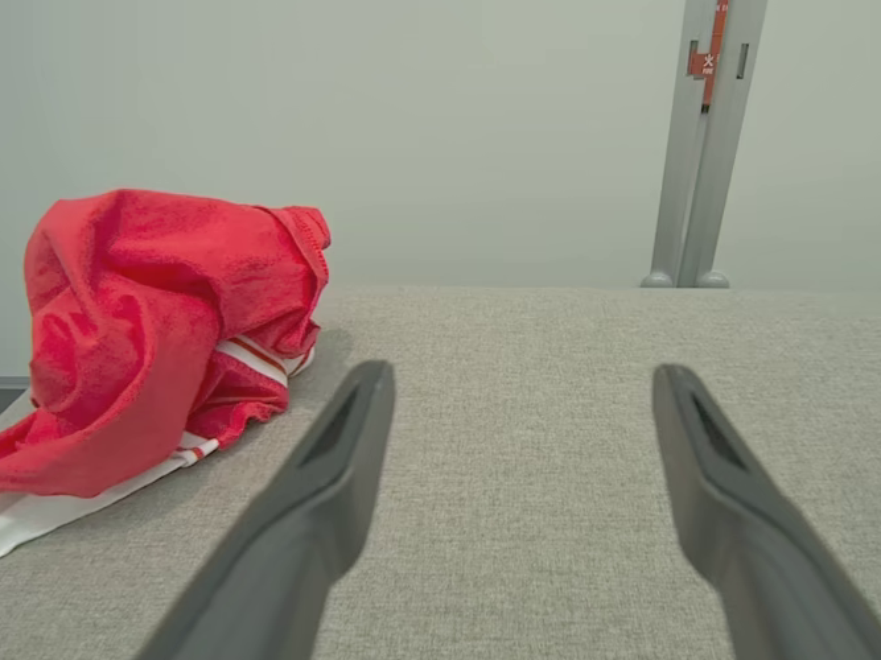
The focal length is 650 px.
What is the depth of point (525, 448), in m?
0.315
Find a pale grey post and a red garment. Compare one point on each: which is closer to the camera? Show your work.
Pale grey post: at (658, 262), depth ≈ 78.0 cm
Red garment: at (165, 275), depth ≈ 29.2 cm
Compare the depths: 29.2 < 78.0
Answer: red garment
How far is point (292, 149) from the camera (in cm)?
70.6
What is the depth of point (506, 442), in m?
0.319
